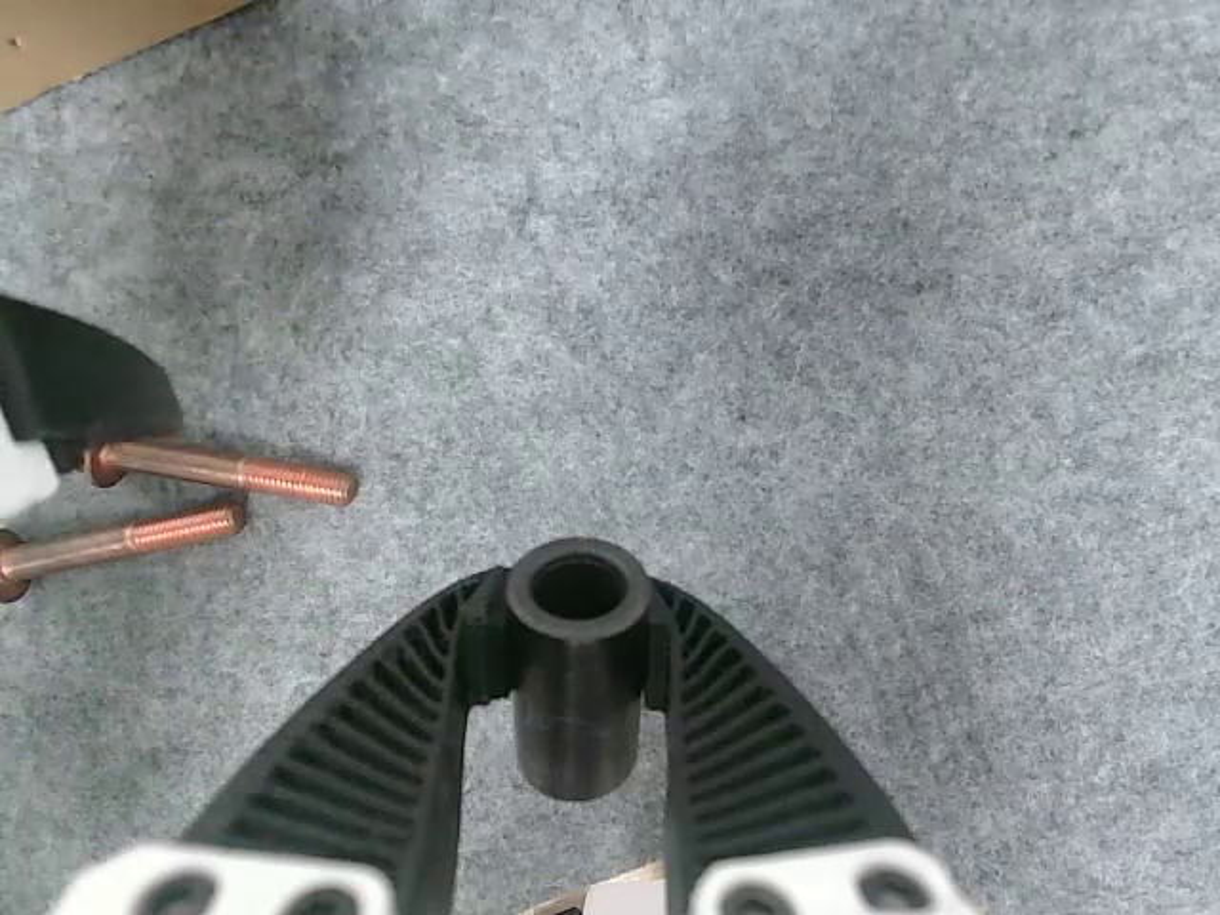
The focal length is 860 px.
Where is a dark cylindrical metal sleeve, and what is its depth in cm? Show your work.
Location: (578, 595)
Edge pixels: (517, 670), (645, 670)
Apparent span = 645 - 517 = 128 px
Physical span ≈ 1.8 cm
Distance from the camera = focal length × physical span / apparent span = 860 × 1.8 / 128 = 12.1 cm
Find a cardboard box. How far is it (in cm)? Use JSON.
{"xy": [52, 39], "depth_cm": 22.0}
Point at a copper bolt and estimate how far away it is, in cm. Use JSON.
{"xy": [27, 553], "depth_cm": 23.3}
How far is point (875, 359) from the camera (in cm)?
23.0
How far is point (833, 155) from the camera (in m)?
0.23
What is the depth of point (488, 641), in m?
0.12
